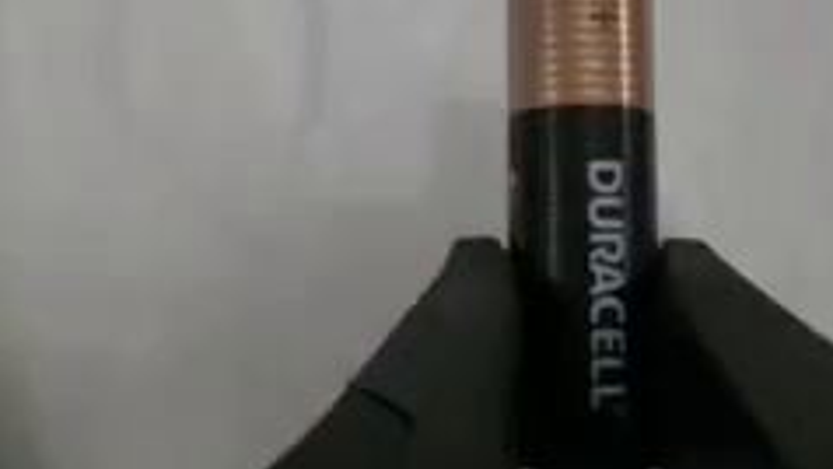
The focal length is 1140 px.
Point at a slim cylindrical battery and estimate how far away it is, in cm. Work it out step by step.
Position in the image: (586, 194)
Edges: (512, 211), (655, 208)
Span in pixels = √((655 − 512)² + (211 − 208)²) = 143 px
Real span ≈ 1.3 cm
Depth = focal length × real span ÷ span in pixels = 1140 × 1.3 ÷ 143 = 10.4 cm
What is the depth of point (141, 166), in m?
0.15
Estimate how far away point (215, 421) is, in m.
0.15
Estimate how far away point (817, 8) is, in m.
0.16
